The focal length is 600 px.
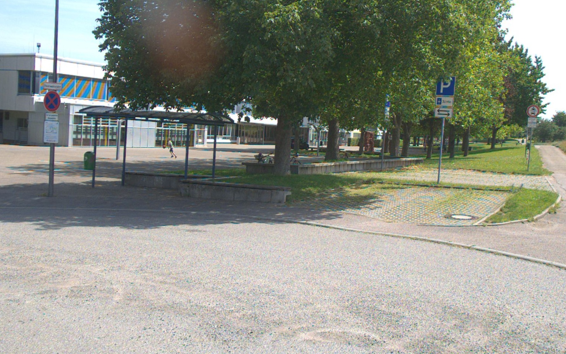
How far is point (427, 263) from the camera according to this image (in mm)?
8578

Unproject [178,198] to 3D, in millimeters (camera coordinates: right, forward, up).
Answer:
(-3067, 17575, -580)

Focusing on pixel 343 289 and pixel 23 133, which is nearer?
pixel 343 289

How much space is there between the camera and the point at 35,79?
55714 mm

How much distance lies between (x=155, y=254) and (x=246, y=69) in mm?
6109

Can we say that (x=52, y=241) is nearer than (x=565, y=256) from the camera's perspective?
No

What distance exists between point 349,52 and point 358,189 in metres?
4.22

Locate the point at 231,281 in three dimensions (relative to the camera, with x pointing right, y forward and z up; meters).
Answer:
(-0.63, 7.39, -1.21)

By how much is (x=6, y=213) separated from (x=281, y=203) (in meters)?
6.83

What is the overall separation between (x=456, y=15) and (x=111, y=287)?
474 inches

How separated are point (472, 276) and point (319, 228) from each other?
496cm

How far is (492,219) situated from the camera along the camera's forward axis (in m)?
13.5

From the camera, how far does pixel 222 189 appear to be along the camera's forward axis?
17042 mm

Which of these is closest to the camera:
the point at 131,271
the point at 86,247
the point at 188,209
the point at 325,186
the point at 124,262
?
the point at 131,271

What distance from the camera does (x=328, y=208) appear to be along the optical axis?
49.2ft

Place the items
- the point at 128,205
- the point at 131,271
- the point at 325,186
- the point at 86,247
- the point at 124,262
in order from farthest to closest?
the point at 325,186, the point at 128,205, the point at 86,247, the point at 124,262, the point at 131,271

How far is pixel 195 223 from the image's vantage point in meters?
13.0

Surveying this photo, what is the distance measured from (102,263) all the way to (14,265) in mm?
1178

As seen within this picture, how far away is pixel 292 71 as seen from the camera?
15555 mm

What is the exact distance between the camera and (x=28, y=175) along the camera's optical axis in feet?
81.3

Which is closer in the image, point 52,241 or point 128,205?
point 52,241

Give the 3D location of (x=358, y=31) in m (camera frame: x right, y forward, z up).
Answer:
(1.88, 14.94, 3.47)

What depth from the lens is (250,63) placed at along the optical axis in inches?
559
